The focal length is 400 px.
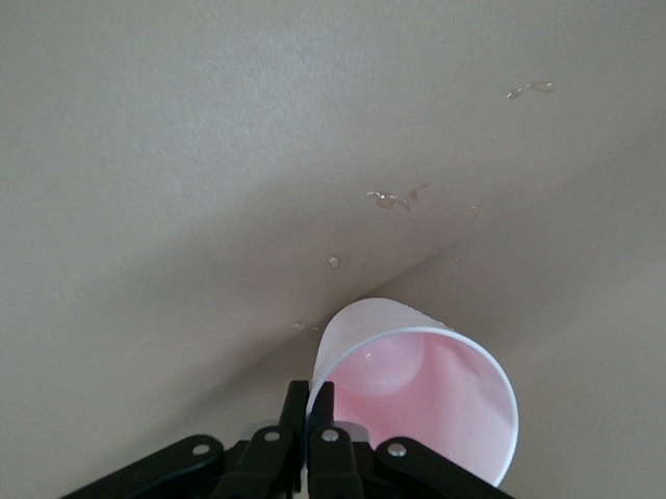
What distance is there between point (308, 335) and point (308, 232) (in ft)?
0.18

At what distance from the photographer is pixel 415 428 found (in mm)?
191

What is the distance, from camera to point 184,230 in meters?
0.20

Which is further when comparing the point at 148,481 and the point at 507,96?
the point at 507,96

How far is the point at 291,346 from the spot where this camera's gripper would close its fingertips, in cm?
5.7

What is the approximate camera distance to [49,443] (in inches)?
8.34

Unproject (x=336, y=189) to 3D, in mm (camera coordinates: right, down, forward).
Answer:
(0, -33, 204)

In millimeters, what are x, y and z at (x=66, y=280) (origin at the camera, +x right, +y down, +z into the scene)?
(-133, 13, 197)

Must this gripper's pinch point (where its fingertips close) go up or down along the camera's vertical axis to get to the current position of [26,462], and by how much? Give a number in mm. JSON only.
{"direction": "down", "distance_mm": 48}

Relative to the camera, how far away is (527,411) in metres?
0.24

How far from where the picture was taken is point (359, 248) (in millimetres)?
211

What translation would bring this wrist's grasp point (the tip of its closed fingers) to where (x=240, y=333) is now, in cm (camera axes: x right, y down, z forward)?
(-4.0, -2.0, 4.8)

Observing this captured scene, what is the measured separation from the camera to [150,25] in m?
0.18

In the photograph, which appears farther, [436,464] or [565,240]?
[565,240]

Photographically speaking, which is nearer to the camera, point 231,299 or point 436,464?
point 436,464

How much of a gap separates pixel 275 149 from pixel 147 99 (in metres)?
0.06

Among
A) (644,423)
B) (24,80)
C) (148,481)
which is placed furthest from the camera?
(644,423)

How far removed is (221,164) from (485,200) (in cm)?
13.7

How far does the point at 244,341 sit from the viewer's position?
0.21 m

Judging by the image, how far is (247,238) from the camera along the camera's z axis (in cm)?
20.4

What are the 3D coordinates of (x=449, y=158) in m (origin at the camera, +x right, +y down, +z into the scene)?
(0.058, -0.049, 0.208)

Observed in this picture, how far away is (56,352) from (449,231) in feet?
0.70

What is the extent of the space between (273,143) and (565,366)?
212mm

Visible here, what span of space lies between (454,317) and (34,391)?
8.85 inches

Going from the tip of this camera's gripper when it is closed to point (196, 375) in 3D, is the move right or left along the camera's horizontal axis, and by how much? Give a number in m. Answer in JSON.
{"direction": "left", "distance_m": 0.064}

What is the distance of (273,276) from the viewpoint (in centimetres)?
20.9

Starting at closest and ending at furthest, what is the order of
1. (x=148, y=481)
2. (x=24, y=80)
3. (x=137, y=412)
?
(x=148, y=481) < (x=24, y=80) < (x=137, y=412)
